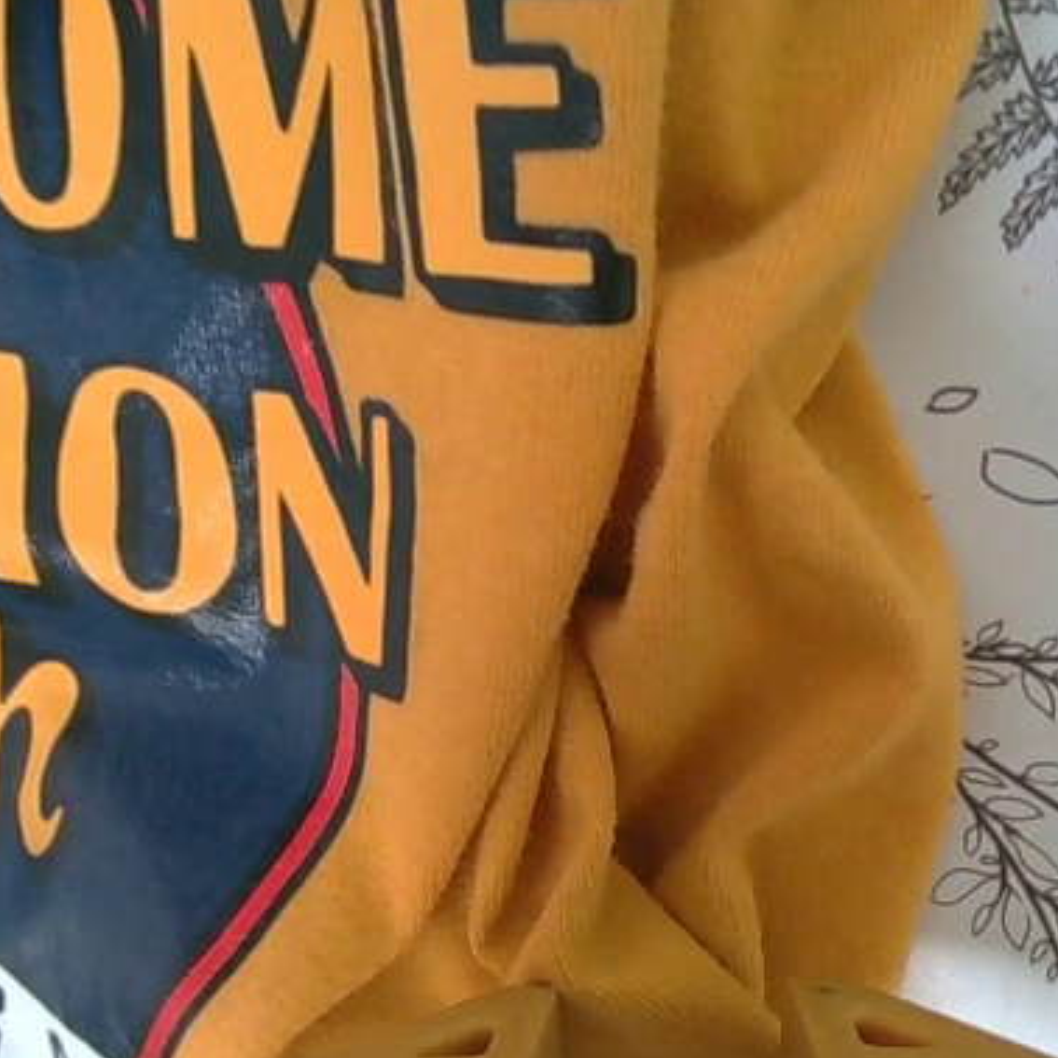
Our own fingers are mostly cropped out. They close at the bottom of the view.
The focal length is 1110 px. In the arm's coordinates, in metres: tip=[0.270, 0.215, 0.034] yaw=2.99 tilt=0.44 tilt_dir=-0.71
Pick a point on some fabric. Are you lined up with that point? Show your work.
Fabric: at (362, 569)
Going straight down, the gripper lands at: (681, 1028)
Error right in the picture ≈ -0.025 m
Error up in the picture ≈ 0.040 m
Picture right, in the arm's axes = (cos(yaw), sin(yaw)) = (cos(2.99), sin(2.99)) = (-0.989, 0.151)
Picture up, in the arm's axes = (-sin(yaw), cos(yaw)) = (-0.151, -0.989)
Move = error right × picture right + error up × picture up = -0.025 × (-0.989, 0.151) + 0.040 × (-0.151, -0.989) = (0.019, -0.043) m
Goal = tip + move = (0.270, 0.215) + (0.019, -0.043) = (0.289, 0.172) m
Distance to move = √(0.019² + (-0.043)²) = 0.047 m
Lined up (within 0.02 m)? 0.047 ≥ 0.02, so no
